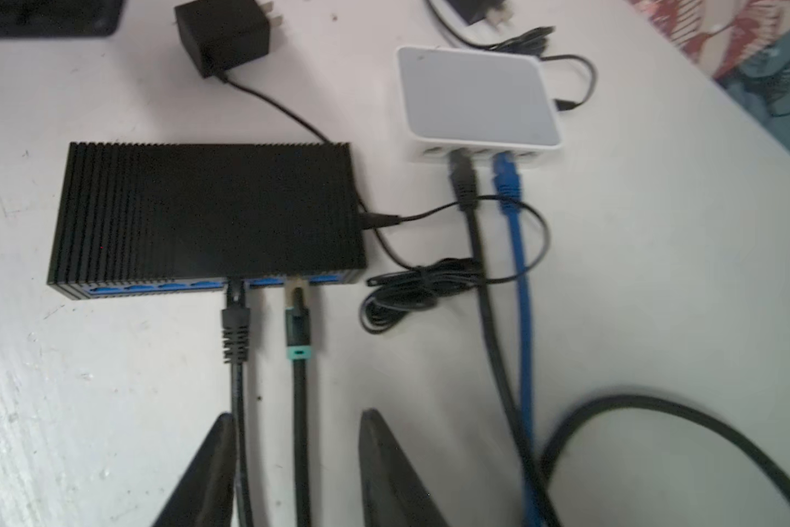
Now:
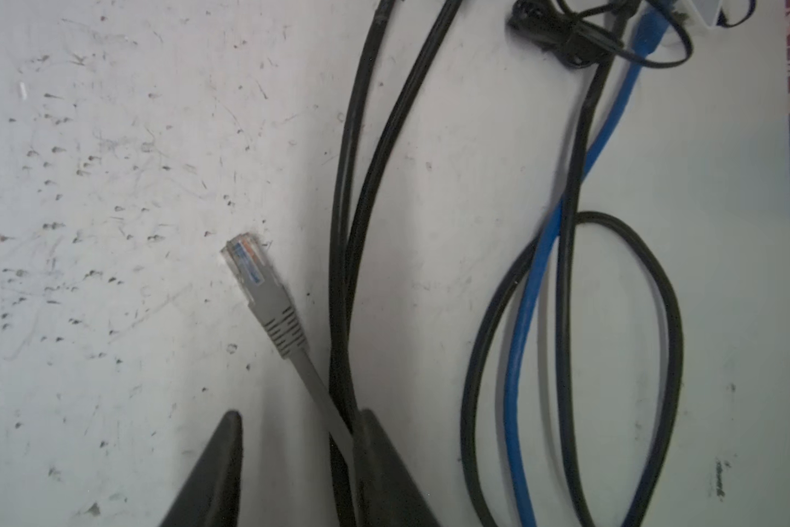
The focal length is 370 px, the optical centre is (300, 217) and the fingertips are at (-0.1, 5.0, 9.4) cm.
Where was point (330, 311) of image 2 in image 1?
out of view
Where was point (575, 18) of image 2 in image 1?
[420, 273]
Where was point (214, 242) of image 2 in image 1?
out of view
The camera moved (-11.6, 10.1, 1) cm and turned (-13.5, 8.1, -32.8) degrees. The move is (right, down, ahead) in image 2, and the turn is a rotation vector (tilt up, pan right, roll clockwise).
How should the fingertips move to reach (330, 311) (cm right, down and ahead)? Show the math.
Same point in image 1: out of view, so can't triangulate
Estimated depth ≈ 14.2 cm
Right of the camera ≈ 1.2 cm
Down from the camera ≈ 3.4 cm
Offset = (right, down, depth) - fingertips = (1.2, 3.4, 14.2) - (-0.1, 5.0, 9.4) = (1.3, -1.6, 4.8) cm
Would the fingertips close on that exact spot? no
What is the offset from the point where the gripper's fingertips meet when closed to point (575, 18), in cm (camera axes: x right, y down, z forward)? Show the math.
Same point in image 1: (420, 273)
Lens distortion: small
Corrected for the turn = (420, 273) rotated by (13.5, -8.1, 32.8) degrees = (342, 228)
Disparity in x = 342 - 575 = -233 px
Pixels from centre = 342 - 300 = 42 px
Depth = (focal length · move right - pixels from centre · move ahead) / disparity = (370 · (-11.6) - 42 · 1) / (-233) = (-4292 - 42) / (-233) = -4334 / (-233) = 18.6 cm
Right of the camera ≈ 13.9 cm
Down from the camera ≈ -9.4 cm
Offset = (right, down, depth) - fingertips = (13.9, -9.4, 18.6) - (-0.1, 5.0, 9.4) = (14.0, -14.4, 9.2) cm
Would the fingertips close on that exact spot? no
